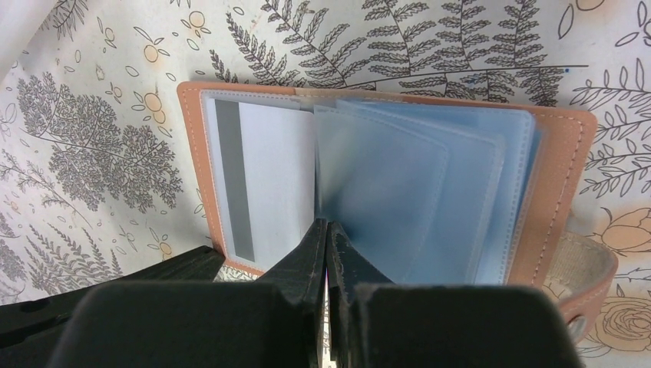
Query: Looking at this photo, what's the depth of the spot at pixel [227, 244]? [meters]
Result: ~0.179 meters
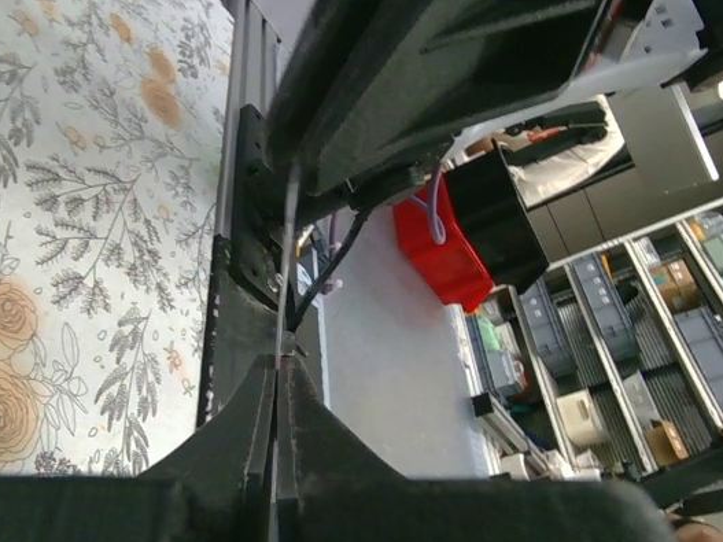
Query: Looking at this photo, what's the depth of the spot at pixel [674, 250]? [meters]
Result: ~4.039 meters
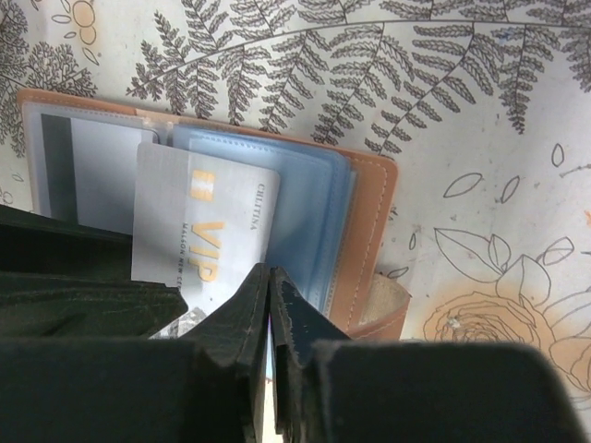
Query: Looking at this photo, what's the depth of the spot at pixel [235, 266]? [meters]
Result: ~0.147 meters
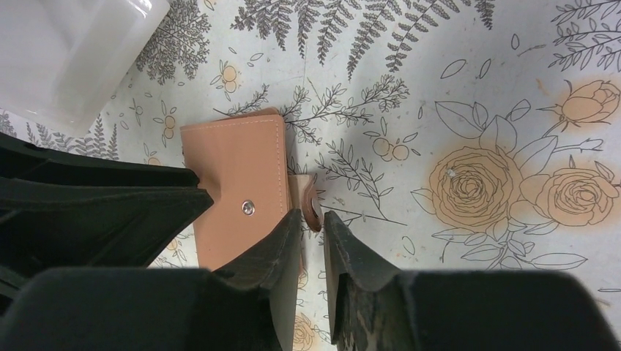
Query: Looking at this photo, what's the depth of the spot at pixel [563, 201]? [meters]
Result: ~0.139 meters
